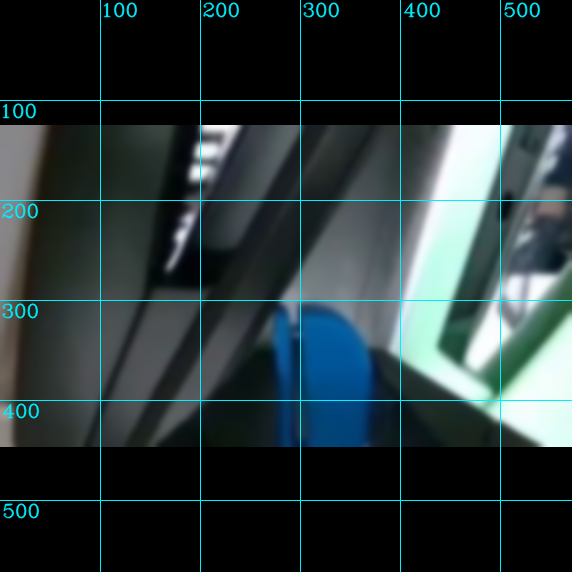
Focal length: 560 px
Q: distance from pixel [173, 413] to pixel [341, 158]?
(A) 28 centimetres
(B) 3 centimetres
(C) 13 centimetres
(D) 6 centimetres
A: D
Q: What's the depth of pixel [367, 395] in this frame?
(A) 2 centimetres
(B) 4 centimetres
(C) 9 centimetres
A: C
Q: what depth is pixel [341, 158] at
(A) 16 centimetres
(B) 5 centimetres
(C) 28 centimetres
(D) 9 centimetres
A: D
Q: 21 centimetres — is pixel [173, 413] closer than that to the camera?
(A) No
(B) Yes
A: B
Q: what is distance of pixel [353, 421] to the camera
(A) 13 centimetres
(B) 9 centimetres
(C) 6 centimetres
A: B
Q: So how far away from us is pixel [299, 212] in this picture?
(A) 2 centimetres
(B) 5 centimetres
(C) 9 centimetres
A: C
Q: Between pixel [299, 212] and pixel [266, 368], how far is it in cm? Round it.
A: 3 centimetres
